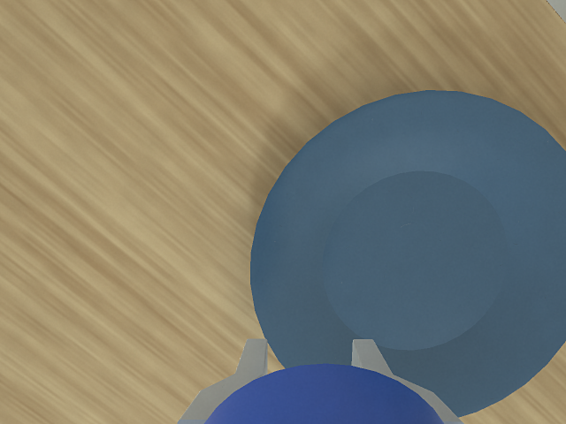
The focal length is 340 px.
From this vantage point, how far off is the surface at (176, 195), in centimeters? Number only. 21.0
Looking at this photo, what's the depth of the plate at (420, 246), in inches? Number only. 8.5
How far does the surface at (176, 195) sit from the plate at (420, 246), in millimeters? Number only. 154
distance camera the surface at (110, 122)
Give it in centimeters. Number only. 20.2
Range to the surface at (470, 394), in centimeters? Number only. 22.3
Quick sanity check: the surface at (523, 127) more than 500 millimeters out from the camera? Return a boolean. false
